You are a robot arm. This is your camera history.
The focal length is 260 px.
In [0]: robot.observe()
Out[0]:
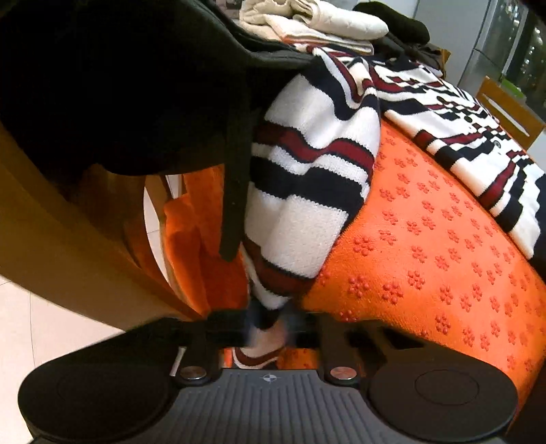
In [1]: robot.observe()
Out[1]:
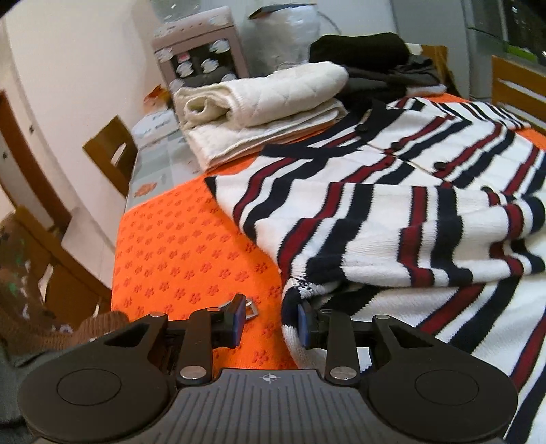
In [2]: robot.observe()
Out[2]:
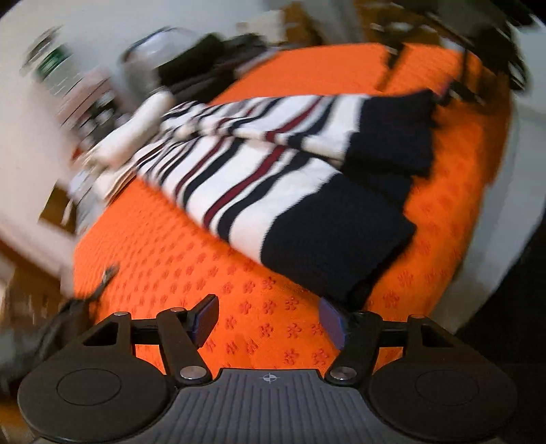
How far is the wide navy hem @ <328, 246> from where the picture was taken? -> The depth is 6.3 inches.
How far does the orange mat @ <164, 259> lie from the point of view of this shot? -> The depth is 11.4 inches.
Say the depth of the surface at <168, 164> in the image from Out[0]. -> 6.1 inches from the camera.
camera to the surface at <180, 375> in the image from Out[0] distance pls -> It's about 2.2 inches away.
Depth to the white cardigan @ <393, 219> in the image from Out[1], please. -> Estimated at 8.0 inches.
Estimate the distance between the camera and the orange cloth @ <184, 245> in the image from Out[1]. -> Roughly 10.7 inches.
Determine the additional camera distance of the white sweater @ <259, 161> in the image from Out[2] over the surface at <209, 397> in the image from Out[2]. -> by 7.7 inches
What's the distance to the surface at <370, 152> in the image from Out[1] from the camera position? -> Approximately 11.7 inches.
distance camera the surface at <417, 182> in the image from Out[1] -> The surface at <417, 182> in the image from Out[1] sits about 9.4 inches away.
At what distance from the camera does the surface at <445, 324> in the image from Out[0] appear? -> Depth: 4.2 inches.
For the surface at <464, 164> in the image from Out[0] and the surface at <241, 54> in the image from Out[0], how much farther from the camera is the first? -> It's 3.4 inches deeper.
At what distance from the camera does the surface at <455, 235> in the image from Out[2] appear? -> That's 5.8 inches.
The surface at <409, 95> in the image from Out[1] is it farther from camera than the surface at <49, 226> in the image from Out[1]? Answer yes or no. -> no
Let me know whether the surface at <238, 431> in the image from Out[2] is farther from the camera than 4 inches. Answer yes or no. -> no
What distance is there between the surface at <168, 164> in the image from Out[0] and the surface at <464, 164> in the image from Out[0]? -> Straight line: 9.8 inches.
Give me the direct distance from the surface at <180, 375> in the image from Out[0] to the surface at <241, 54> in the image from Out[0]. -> Approximately 4.9 inches.
